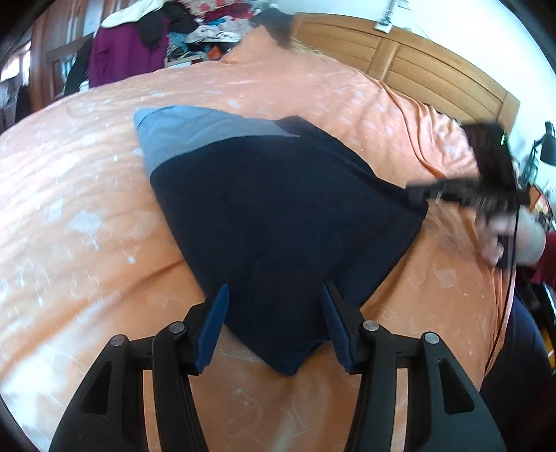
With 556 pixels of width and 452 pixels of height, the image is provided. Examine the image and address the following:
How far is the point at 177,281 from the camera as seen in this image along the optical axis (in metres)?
0.144

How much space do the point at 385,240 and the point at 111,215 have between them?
10.49 inches

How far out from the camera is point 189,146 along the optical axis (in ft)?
0.675

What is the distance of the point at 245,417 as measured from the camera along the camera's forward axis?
0.094 meters

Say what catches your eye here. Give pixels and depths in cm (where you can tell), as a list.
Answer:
- dark navy garment (278, 216): 16.5 cm
- wooden headboard (434, 66)
- orange bedspread (87, 208)
- hanging purple garment (125, 52)

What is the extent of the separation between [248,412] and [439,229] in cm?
31.0

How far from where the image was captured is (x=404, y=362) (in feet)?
0.199

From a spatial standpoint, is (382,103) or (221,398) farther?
(382,103)

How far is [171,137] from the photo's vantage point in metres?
0.215

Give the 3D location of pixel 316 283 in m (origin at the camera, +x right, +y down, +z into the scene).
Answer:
(0.028, 0.033, 0.141)

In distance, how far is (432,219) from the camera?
0.250 m

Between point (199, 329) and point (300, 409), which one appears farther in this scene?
point (300, 409)

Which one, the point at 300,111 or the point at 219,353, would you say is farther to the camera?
the point at 300,111

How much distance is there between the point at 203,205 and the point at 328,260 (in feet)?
0.351

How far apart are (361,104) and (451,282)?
1.905 feet

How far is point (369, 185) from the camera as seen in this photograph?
0.746 feet

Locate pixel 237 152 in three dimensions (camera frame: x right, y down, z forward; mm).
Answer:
(-38, -82, 201)

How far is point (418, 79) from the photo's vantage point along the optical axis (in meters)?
0.646
